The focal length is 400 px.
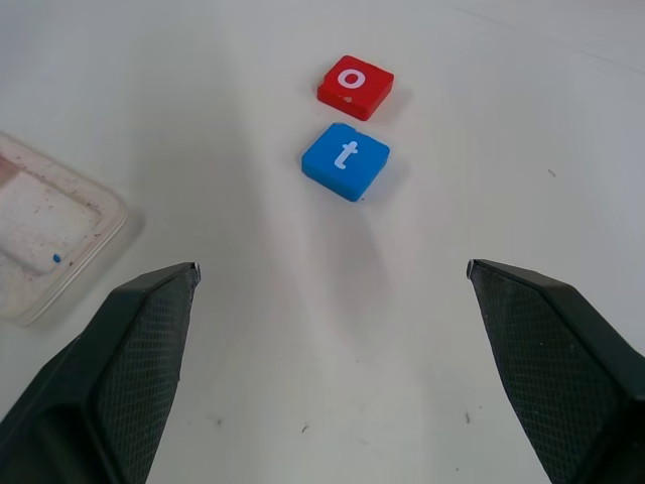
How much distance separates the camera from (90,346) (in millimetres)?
62

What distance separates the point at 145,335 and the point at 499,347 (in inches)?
2.95

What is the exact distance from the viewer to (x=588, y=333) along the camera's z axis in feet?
0.213

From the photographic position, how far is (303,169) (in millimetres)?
191

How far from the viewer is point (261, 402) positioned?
0.459ft

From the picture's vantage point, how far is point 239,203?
0.604 feet

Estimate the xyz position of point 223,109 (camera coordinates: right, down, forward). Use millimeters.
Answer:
(-50, -71, 211)

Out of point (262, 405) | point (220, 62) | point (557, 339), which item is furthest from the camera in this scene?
point (220, 62)

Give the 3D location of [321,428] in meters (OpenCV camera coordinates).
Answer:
(0.002, 0.065, 0.139)

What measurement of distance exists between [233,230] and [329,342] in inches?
2.55

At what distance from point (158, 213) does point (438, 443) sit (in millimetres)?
147

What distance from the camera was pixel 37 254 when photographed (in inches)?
6.58

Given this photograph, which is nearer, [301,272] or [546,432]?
[546,432]

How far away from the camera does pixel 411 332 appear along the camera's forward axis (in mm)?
156

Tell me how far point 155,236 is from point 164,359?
0.105 meters

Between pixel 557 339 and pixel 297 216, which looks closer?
pixel 557 339

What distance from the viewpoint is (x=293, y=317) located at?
158mm
